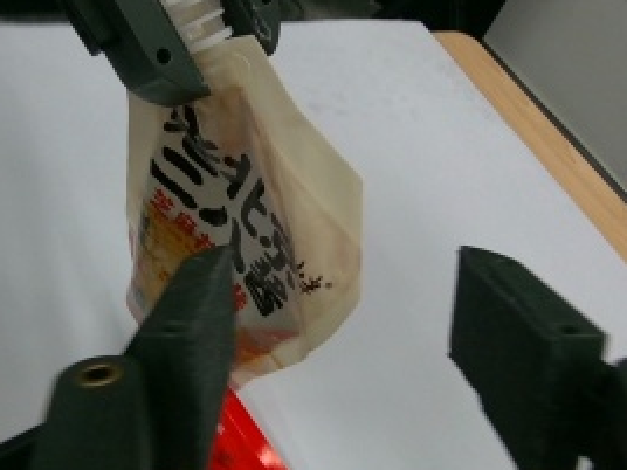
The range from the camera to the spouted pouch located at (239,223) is 125 mm.
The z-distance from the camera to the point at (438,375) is 296 mm.
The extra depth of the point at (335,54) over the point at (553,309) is 405 mm.
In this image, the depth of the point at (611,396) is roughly 64 mm.
